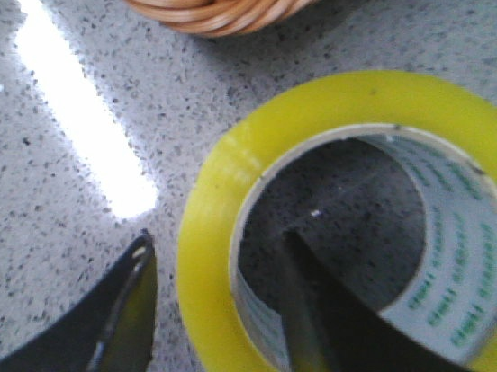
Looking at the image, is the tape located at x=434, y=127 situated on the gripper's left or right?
right
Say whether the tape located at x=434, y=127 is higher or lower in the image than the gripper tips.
higher
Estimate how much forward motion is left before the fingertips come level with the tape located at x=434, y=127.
0.7 in
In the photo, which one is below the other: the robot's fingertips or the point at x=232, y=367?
the point at x=232, y=367
